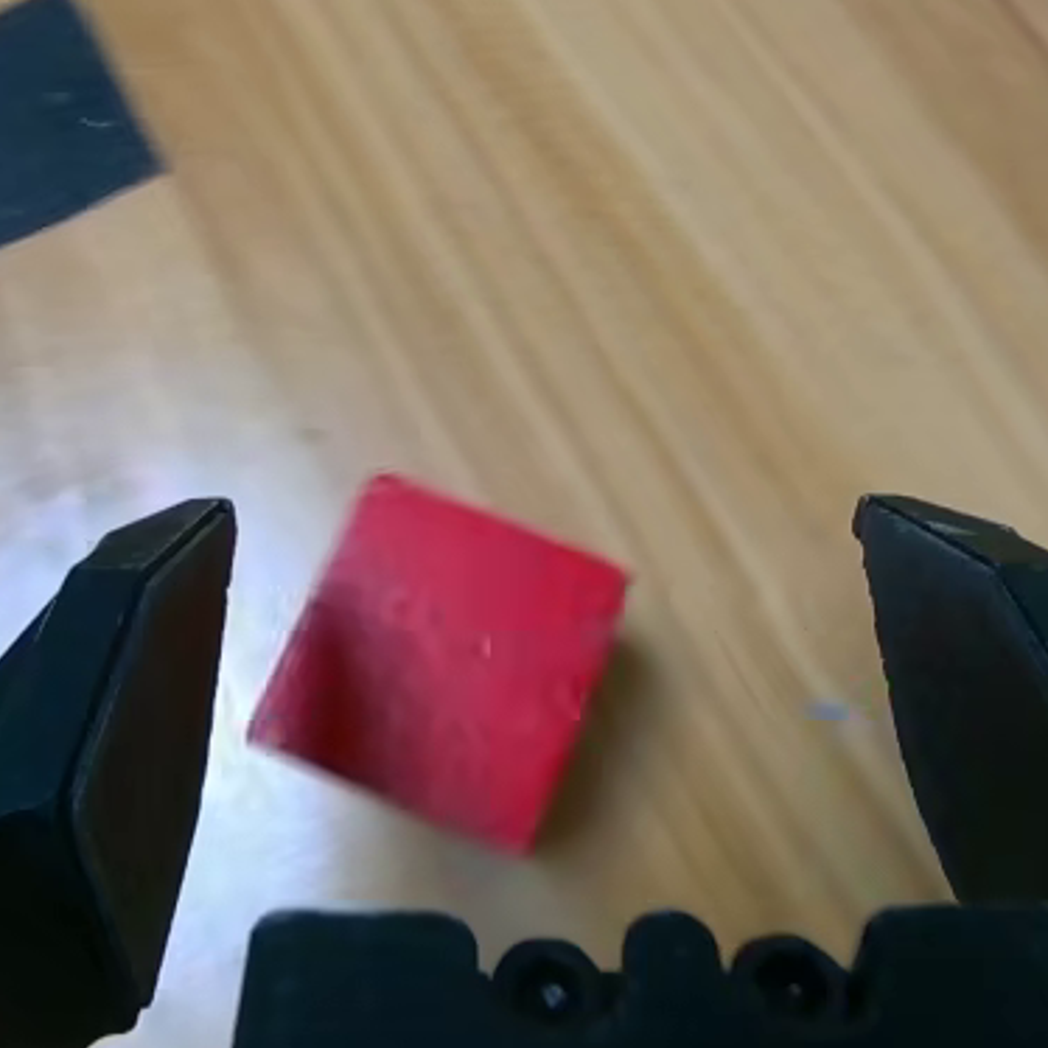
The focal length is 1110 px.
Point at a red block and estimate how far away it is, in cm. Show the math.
Pixel: (441, 657)
Endpoints: (387, 796), (507, 518)
Apparent size = √((507 - 387)² + (796 - 518)²) = 303 px
True size ≈ 3.9 cm
Depth = focal length · true size / apparent size = 1110 · 3.9 / 303 = 14.3 cm
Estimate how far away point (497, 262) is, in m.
0.20
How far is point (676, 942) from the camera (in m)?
0.06
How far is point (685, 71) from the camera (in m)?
0.22
